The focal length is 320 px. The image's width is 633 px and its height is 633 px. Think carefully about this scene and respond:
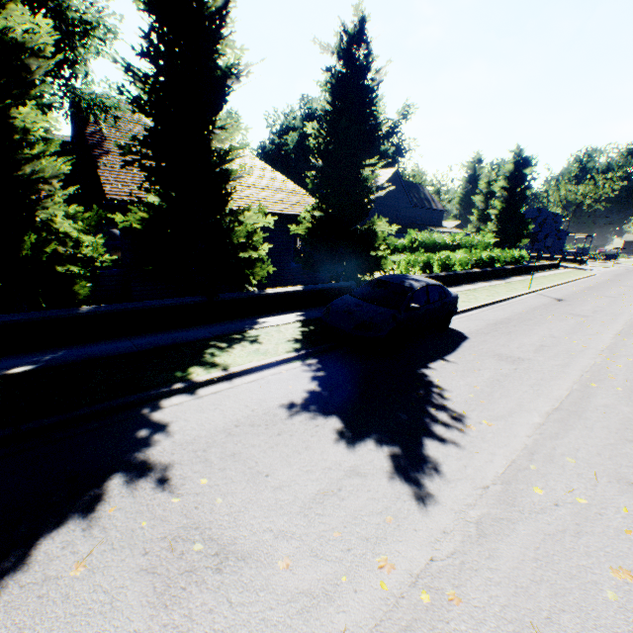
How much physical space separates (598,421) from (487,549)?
3929 mm

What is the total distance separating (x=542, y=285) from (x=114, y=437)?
24319mm

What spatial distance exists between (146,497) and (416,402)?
4305mm

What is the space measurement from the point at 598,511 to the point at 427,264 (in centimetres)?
1518

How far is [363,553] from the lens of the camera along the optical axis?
9.73ft

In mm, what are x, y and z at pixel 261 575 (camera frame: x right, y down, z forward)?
(-474, 2234, 2734)

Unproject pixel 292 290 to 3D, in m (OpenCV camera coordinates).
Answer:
(-0.85, -0.92, 11.08)

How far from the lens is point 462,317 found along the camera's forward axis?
11.8 m

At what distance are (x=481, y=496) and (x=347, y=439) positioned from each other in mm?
1740

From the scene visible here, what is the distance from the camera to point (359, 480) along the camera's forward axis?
3834mm

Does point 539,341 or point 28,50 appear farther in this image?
point 539,341

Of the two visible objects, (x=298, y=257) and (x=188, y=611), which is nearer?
(x=188, y=611)

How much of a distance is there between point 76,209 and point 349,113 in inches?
409

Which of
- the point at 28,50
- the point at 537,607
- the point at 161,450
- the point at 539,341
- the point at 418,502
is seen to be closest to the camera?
the point at 537,607

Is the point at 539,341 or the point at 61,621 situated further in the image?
the point at 539,341

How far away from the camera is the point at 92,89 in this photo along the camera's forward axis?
35.1 feet

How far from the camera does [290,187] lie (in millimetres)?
16406

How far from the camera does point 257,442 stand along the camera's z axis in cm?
440

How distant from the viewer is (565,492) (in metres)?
3.83

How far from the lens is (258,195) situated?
14.5 m

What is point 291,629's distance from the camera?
238 cm

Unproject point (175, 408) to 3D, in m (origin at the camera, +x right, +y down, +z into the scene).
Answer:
(-2.27, 1.49, 5.10)

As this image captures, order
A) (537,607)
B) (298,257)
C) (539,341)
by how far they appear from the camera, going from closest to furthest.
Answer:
(537,607) < (539,341) < (298,257)
